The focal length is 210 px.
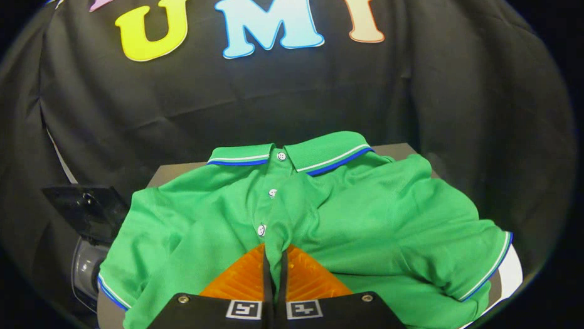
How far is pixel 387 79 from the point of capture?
2.389 ft

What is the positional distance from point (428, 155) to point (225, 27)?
0.982 m

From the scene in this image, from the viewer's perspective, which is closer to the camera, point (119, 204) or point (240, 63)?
point (119, 204)

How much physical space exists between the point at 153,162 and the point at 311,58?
30.33 inches

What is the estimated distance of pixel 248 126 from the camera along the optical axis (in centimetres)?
74.0

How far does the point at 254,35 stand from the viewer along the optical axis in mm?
564

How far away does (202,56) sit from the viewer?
0.577 m

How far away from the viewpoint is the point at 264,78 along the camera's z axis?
2.157ft

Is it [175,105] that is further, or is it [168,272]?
[175,105]

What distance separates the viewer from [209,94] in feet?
2.139

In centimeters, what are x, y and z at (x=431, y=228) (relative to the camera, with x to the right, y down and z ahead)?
(12.0, 6.2, 13.8)

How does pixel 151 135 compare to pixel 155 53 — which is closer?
pixel 155 53

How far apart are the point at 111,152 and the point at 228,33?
70.9 centimetres

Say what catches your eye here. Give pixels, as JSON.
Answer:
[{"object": "grey bench", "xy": [175, 173]}]

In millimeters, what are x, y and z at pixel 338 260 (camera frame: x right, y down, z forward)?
(34, 79, 131)

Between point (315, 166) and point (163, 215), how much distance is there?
0.177 metres

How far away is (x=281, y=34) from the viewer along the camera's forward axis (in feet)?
1.870

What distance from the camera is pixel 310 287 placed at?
0.278ft
